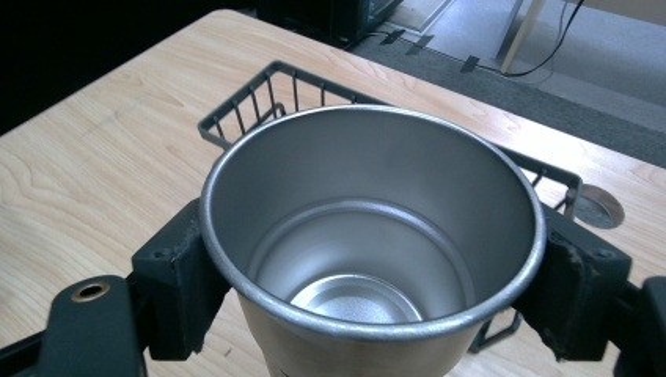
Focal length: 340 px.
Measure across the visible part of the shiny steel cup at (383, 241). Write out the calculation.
Physical size ≈ 6.4 cm
Edges: (206, 241), (544, 241)
Size in the image = 544 - 206 = 338 px
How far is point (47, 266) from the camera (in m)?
0.28
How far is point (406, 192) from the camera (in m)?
0.11
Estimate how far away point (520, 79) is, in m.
1.48
